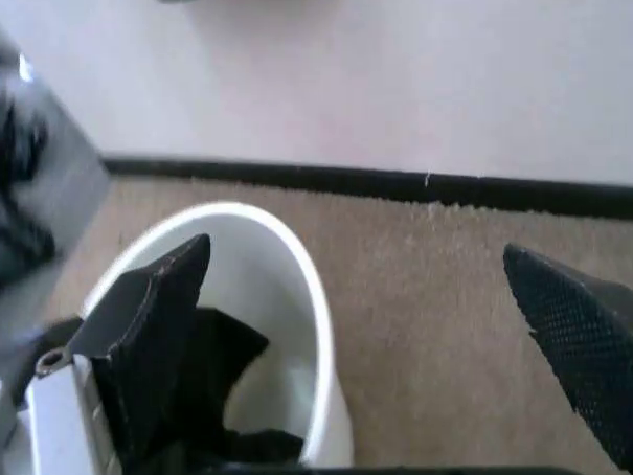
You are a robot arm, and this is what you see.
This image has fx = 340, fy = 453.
Operator: Depth to the surface at (558, 141), please. [millimetres] Digits only.
Robot: 467
Operator: Depth to the surface at (443, 13), please. [millimetres] Digits only.
Robot: 400
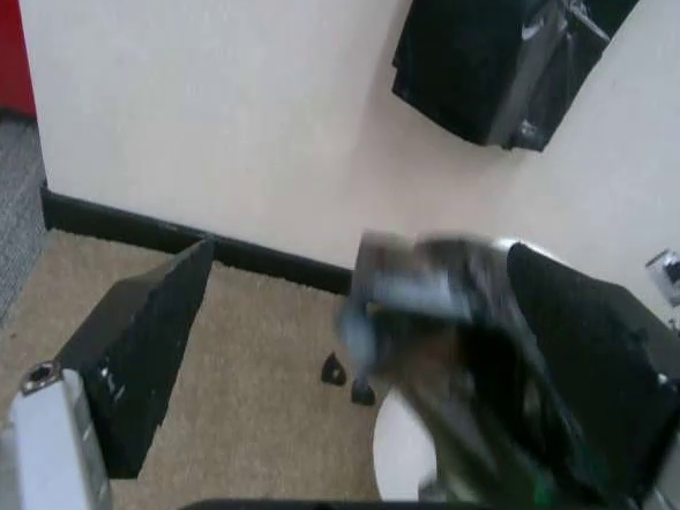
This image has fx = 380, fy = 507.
Operator: Depth to the surface at (679, 235), please. [millimetres] Digits only.
Robot: 751
Operator: Depth to the surface at (577, 8), please. [millimetres] Digits only.
Robot: 443
